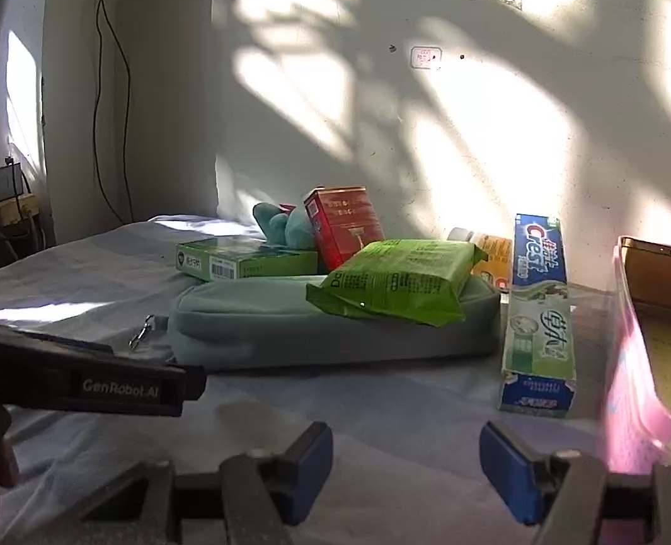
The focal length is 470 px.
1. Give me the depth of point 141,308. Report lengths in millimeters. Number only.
374
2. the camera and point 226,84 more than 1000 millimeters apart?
no
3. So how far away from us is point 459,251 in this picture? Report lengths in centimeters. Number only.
31.0
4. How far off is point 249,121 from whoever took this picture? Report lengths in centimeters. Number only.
60.1
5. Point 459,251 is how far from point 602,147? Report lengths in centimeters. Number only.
20.9
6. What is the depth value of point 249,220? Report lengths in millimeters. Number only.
653
